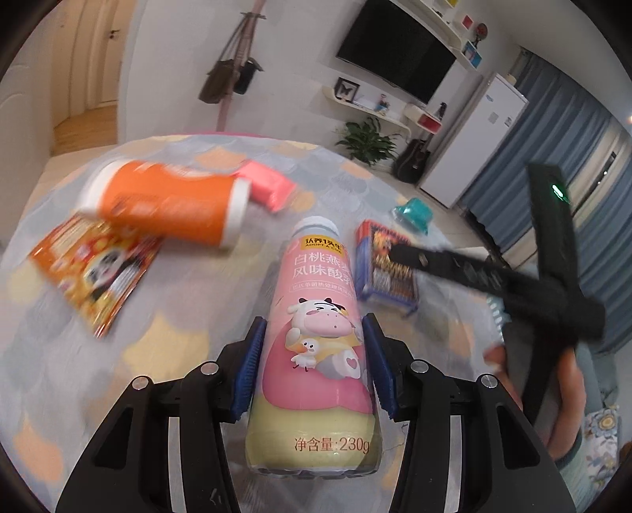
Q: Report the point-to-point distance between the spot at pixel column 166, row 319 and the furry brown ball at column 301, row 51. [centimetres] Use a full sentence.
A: I'd need a view that shows the furry brown ball, and this one doesn't.
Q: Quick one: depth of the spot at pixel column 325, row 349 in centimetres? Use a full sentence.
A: The spot at pixel column 325, row 349 has a depth from the camera of 9.5cm.
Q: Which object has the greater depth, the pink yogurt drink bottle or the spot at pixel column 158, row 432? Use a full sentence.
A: Checking the pink yogurt drink bottle against the spot at pixel column 158, row 432, the farther from the camera turns out to be the pink yogurt drink bottle.
